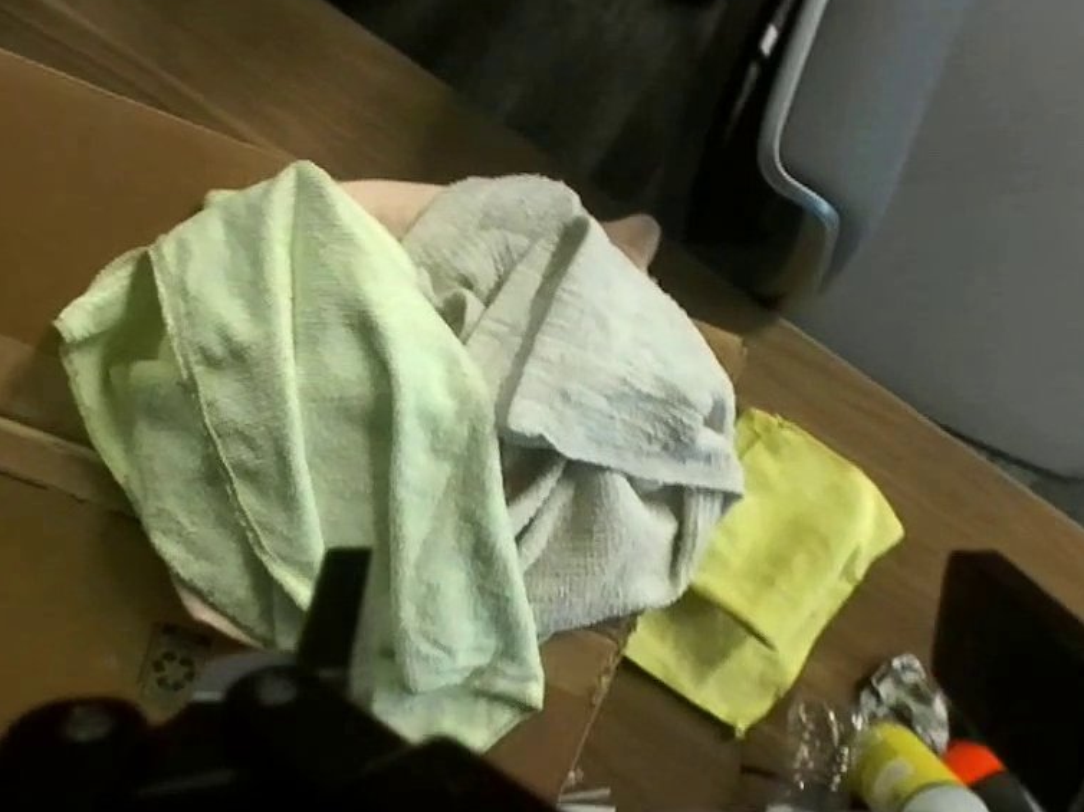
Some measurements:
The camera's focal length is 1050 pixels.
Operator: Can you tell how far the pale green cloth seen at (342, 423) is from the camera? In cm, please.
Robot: It's roughly 48.2 cm from the lens.
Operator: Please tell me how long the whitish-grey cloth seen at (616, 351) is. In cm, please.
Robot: I'd say 23.5 cm.
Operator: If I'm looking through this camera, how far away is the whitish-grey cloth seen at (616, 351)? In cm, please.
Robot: I'd estimate 49.0 cm.
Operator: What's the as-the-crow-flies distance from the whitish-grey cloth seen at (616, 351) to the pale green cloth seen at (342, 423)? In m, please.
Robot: 0.131 m
